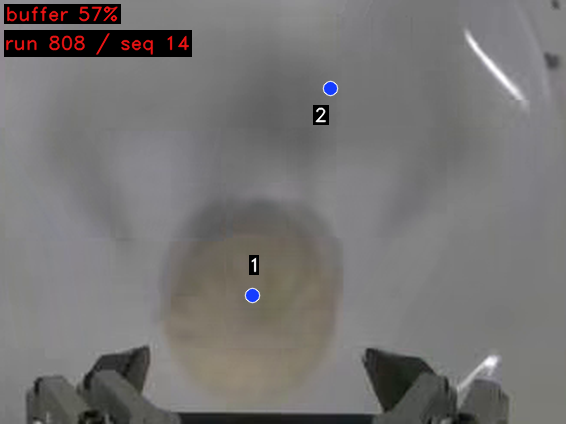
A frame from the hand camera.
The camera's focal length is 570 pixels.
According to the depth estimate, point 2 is 28.4 centimetres from the camera.
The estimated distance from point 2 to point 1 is 10.9 centimetres.
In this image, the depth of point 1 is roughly 28.2 centimetres.
